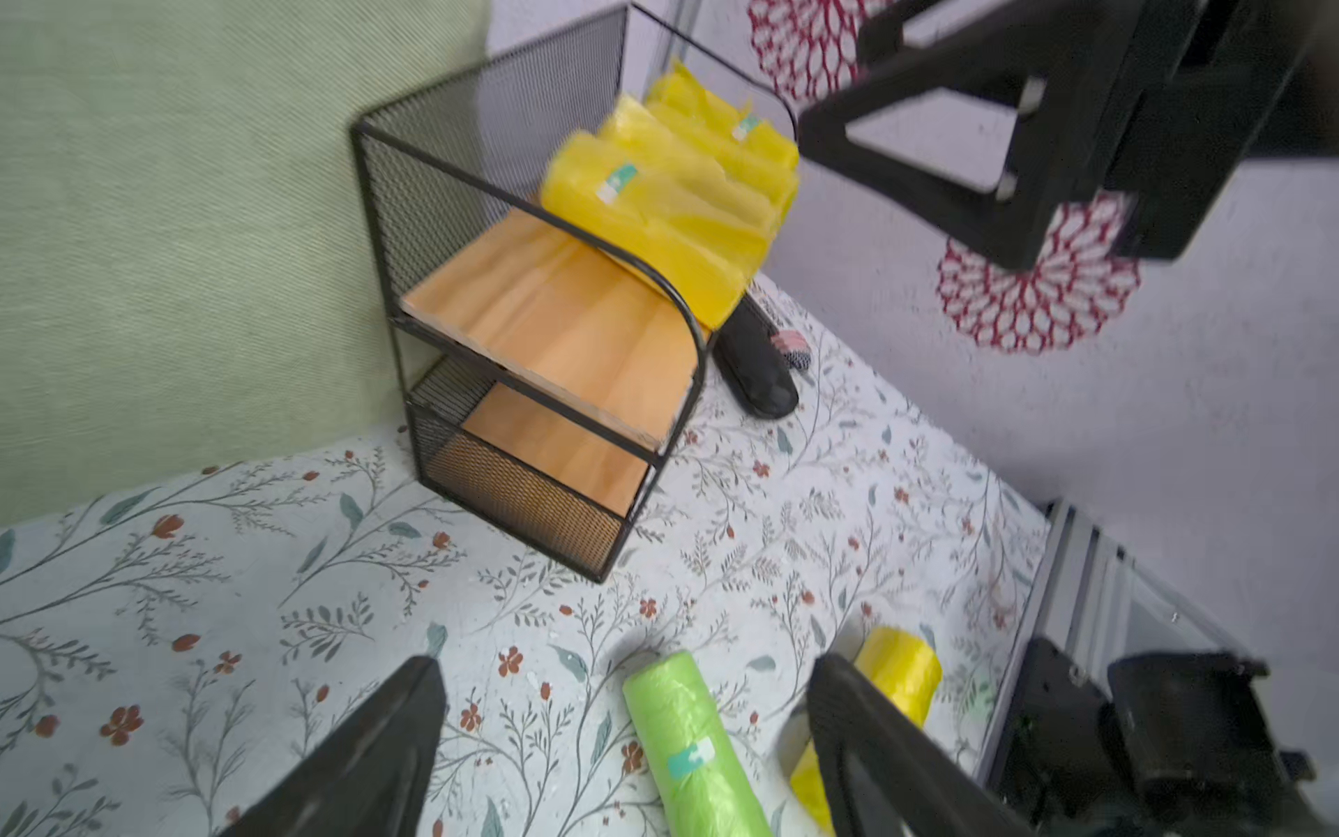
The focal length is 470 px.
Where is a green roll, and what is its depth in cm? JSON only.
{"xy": [708, 797], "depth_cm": 25.9}
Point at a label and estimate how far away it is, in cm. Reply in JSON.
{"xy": [699, 754], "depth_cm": 27.0}
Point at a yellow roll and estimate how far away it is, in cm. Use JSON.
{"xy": [899, 664], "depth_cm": 33.8}
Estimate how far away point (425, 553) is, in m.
0.330
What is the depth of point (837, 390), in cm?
57.0
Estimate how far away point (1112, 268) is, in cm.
47.0
